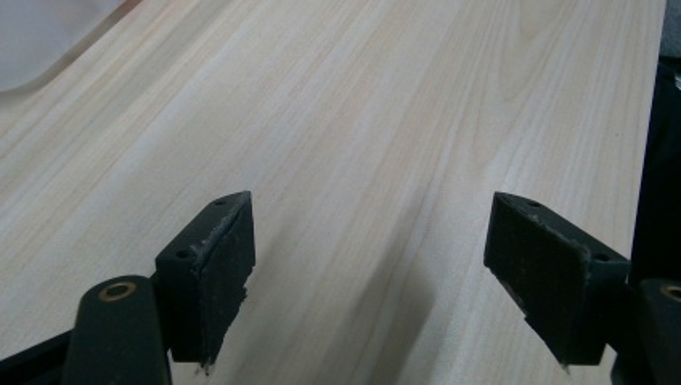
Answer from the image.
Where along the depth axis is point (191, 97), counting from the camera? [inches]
5.3 inches

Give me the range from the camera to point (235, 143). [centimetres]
13.1 centimetres

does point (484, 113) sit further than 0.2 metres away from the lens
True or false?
false

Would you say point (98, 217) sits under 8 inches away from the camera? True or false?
true

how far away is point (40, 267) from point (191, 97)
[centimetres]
7.5 centimetres

